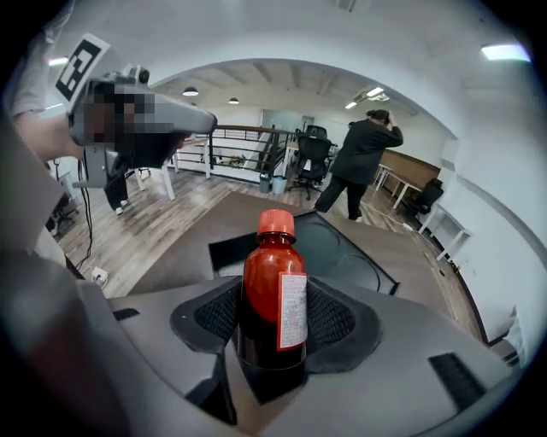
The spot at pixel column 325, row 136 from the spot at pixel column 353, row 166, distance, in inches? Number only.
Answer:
33.2
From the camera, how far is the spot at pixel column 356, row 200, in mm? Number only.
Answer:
1615
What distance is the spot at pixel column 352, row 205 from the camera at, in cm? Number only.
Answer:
169.4
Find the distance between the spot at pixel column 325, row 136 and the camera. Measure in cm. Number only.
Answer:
181.6
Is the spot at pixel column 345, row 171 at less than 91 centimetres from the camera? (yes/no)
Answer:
no
